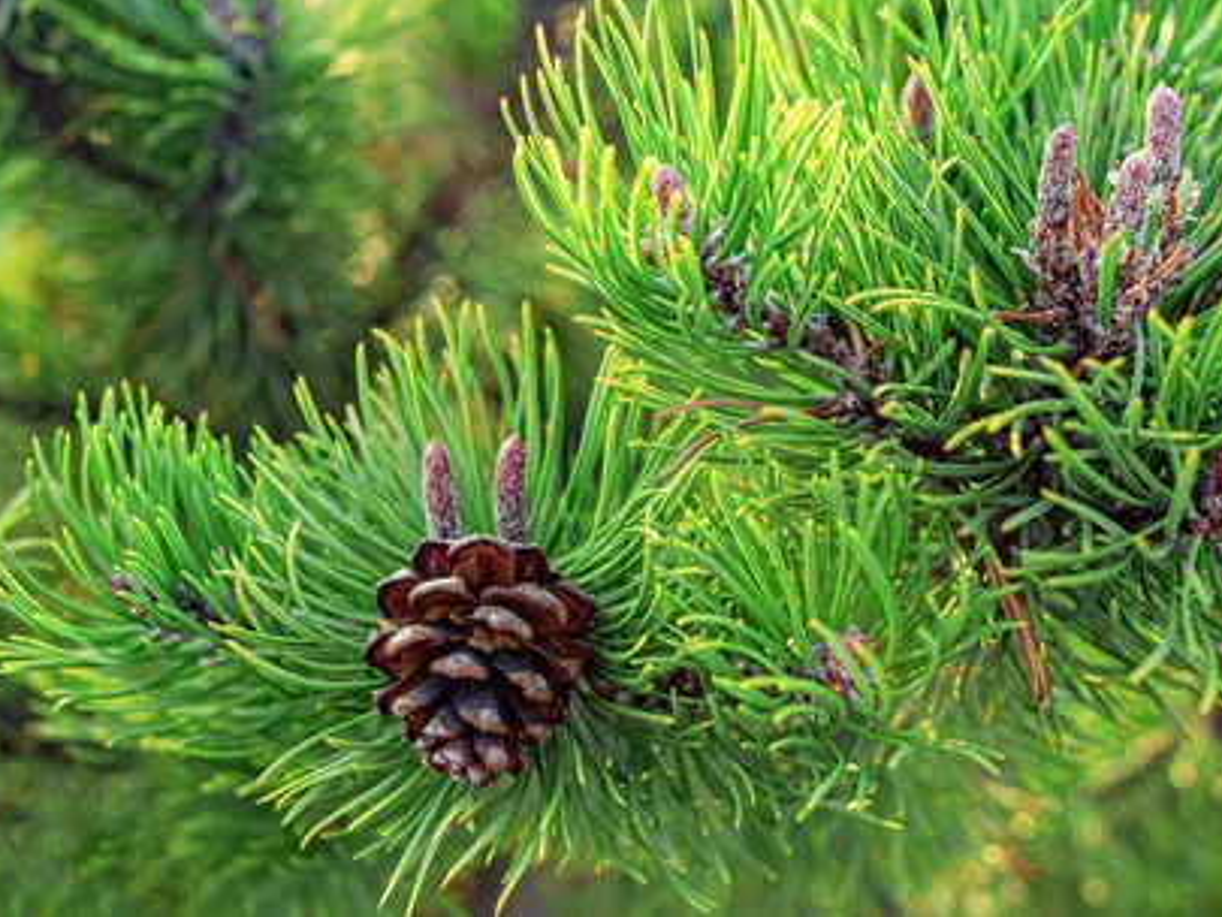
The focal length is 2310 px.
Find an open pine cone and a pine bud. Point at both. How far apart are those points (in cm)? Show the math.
Open pine cone: pixel (478, 634), depth ≈ 35.2 cm
Pine bud: pixel (511, 493), depth ≈ 36.3 cm
Offset in the image plane ≈ 2.1 cm
Depth offset = 36.3 − 35.2 = 1.1 cm
Total distance = √(offset in the image plane² + depth offset²) = √(2.1² + 1.1²) = 2.4 cm
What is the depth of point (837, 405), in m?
0.354
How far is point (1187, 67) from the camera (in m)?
0.384
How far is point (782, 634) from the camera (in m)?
0.353
